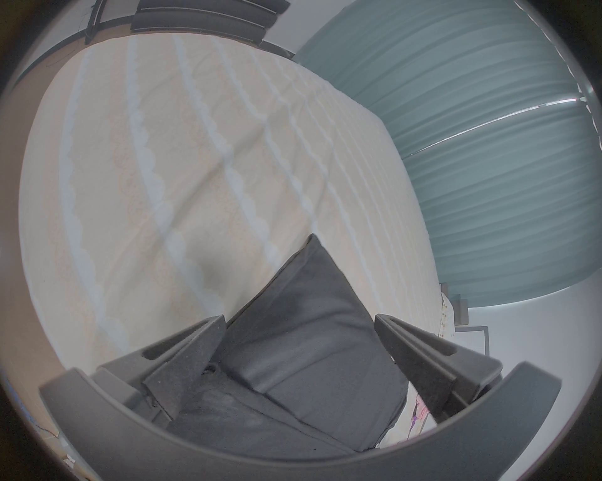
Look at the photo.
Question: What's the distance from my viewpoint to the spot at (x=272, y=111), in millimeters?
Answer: Around 215 millimeters

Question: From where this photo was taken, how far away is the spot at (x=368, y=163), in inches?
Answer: Around 16.8 inches

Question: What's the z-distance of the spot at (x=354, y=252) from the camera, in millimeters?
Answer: Around 272 millimeters

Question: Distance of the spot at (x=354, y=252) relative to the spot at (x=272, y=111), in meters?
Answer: Around 0.270 meters

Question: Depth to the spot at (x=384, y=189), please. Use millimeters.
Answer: Around 465 millimeters

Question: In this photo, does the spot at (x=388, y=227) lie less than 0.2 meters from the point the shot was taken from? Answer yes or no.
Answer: No

